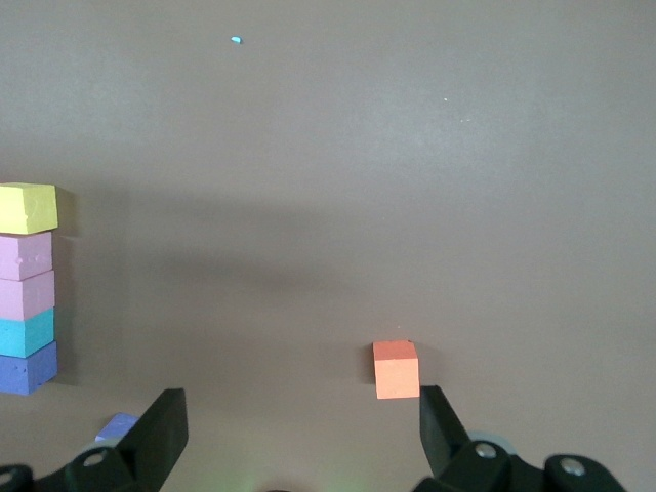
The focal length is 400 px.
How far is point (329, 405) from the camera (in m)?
0.629
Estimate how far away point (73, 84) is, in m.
0.546
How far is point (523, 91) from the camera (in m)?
0.515
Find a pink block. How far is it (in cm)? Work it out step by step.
Pixel: (26, 297)
Endpoints: (27, 279), (27, 318)
Span in pixels = 318 - 279 = 39 px
Physical span ~ 5.8 cm
Distance from the camera = focal length * physical span / span in pixels = 400 * 5.8 / 39 = 59.5 cm
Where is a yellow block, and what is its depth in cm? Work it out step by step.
Pixel: (28, 205)
Endpoints: (29, 183), (29, 233)
Span in pixels = 233 - 183 = 50 px
Physical span ~ 6.8 cm
Distance from the camera = focal length * physical span / span in pixels = 400 * 6.8 / 50 = 54.4 cm
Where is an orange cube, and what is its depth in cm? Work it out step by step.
Pixel: (395, 358)
Endpoints: (394, 340), (398, 398)
Span in pixels = sqrt((398 - 394)**2 + (398 - 340)**2) = 58 px
Physical span ~ 8.1 cm
Distance from the camera = focal length * physical span / span in pixels = 400 * 8.1 / 58 = 55.9 cm
